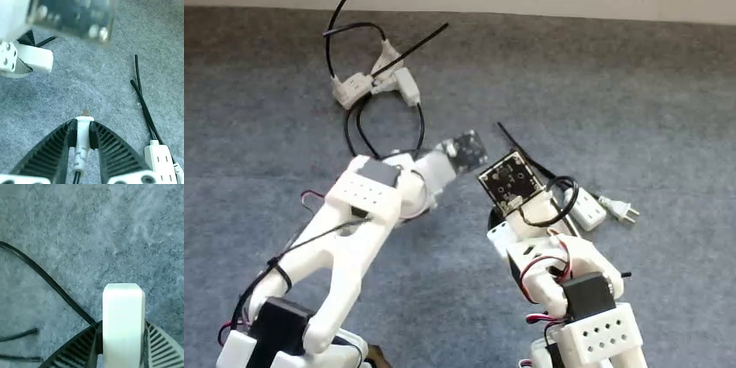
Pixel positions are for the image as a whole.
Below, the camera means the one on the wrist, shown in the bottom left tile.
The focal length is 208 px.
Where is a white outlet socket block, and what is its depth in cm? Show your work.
Position in the image: (122, 306)
Edges: (102, 335), (143, 335)
Span in pixels = 143 - 102 = 41 px
Physical span ≈ 2.0 cm
Depth = focal length * physical span / span in pixels = 208 * 2.0 / 41 = 10.1 cm
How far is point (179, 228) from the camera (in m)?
0.14
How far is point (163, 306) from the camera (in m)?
0.15
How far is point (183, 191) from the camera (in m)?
0.13
